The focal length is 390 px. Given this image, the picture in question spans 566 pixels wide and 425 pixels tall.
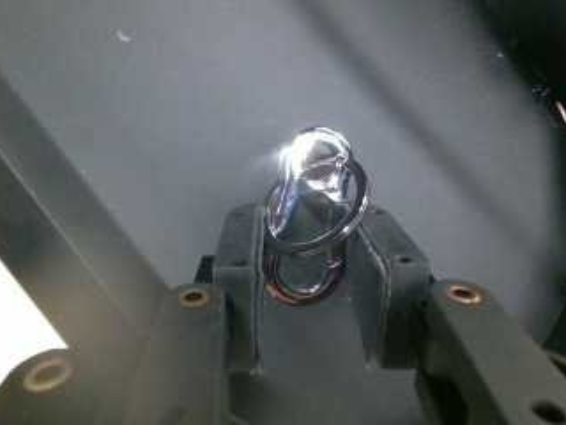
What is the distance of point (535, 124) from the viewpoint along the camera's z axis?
4.81 inches

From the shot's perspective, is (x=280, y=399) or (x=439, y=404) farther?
(x=280, y=399)

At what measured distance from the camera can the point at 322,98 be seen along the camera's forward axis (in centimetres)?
12.2

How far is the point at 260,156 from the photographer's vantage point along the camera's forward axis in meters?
0.123

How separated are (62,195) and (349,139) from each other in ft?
0.310

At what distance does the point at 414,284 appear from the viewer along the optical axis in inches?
3.01

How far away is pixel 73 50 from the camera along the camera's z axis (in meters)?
0.122

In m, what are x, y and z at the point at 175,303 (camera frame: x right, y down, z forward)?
(-0.020, 0.017, 0.070)

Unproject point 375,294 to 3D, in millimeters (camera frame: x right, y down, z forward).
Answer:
(19, 17, 81)

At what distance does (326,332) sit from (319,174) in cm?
5.5

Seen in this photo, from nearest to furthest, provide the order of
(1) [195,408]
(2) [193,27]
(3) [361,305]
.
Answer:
(1) [195,408] < (3) [361,305] < (2) [193,27]

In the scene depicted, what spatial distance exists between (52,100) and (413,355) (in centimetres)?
12.9

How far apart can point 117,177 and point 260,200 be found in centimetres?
5.1

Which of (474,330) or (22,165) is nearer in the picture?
(474,330)

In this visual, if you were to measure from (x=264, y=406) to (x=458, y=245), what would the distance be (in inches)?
3.21

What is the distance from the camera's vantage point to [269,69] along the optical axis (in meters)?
0.122

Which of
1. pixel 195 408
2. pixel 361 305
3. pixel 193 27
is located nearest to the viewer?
pixel 195 408

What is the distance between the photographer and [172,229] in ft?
0.405

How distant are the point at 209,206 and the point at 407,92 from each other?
0.072 meters

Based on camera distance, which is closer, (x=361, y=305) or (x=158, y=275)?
(x=361, y=305)

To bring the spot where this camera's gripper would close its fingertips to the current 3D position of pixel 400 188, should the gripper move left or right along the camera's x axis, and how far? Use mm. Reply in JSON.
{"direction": "right", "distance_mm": 32}

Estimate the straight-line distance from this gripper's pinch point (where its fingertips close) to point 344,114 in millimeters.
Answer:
43

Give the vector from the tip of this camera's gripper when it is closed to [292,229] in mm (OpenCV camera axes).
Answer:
(-2, -4, -9)

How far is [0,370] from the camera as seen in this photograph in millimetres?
124

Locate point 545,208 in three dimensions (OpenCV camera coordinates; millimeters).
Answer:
(82, -1, 123)

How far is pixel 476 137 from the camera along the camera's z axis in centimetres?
12.3

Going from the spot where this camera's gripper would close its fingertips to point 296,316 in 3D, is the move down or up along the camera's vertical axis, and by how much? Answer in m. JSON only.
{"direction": "down", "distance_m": 0.023}
